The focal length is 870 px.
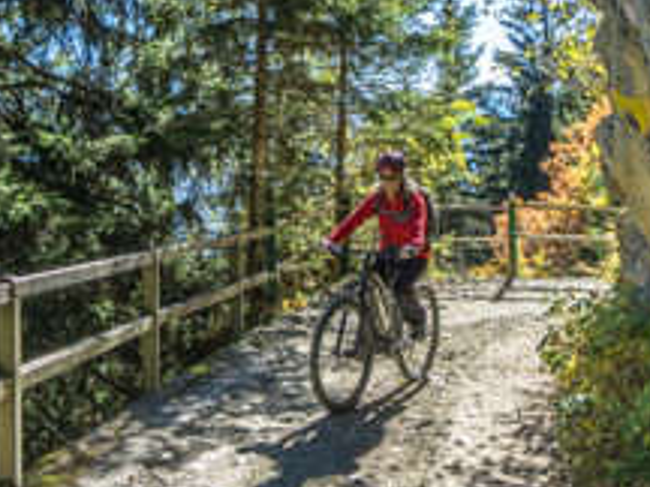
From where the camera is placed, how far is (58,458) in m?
5.76

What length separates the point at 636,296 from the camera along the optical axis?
6315 millimetres

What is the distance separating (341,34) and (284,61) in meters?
1.11

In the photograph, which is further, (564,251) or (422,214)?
(564,251)

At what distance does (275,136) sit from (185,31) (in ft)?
9.09

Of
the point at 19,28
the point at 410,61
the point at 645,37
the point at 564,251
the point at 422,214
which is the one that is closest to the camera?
the point at 645,37

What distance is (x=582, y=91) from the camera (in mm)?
8805

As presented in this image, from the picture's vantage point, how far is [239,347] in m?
10.0

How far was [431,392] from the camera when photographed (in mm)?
7734

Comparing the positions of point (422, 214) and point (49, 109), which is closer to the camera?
point (422, 214)

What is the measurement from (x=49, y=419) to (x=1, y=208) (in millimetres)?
3216

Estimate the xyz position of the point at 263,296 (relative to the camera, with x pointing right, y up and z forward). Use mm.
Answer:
(-923, -719, 12582)

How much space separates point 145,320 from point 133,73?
471cm

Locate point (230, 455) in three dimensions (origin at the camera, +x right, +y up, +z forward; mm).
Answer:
(-664, -1409, 6043)

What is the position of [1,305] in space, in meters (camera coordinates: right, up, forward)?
(-1.82, -0.34, 4.80)

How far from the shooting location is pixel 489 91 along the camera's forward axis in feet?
119

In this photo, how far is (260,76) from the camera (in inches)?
505

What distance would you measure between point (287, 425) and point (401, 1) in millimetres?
7810

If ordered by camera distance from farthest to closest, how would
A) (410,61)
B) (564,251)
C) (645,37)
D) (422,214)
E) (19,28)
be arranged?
(564,251), (410,61), (19,28), (422,214), (645,37)

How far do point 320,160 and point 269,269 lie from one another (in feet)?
11.4

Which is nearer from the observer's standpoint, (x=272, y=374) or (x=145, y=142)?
(x=272, y=374)

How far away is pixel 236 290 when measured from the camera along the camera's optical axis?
9.97m

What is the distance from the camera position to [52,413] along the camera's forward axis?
10.2m
